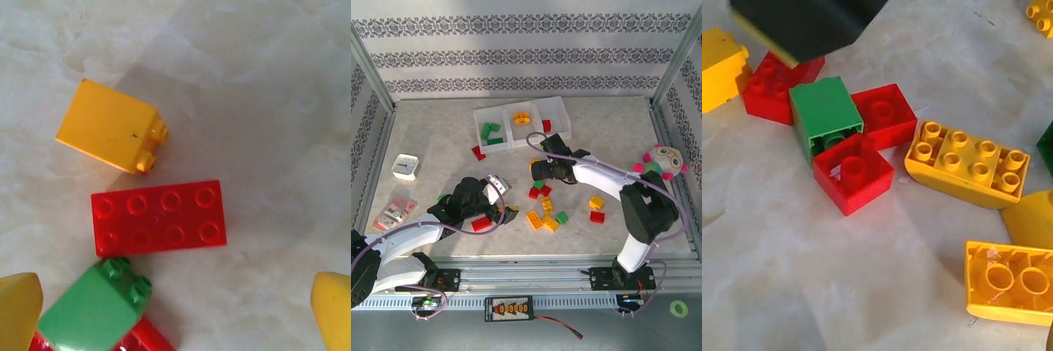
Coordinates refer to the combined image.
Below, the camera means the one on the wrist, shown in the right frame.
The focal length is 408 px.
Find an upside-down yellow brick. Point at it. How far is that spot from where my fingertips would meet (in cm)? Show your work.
Where the fingertips would meet: at (845, 330), depth ≈ 9.4 cm
Upside-down yellow brick: at (1038, 284), depth ≈ 18.6 cm
Ahead = object depth - fingertip depth = 18.6 - 9.4 = 9.2 cm
Right of the fingertips ≈ 9.0 cm
Down from the fingertips ≈ 1.3 cm
Total distance = sqrt(ahead^2 + right^2 + down^2) = sqrt(9.2^2 + 9.0^2 + 1.3^2) = 12.9 cm
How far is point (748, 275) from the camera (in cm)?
20.8
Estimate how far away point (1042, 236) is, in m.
0.205
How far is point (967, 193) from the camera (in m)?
0.223
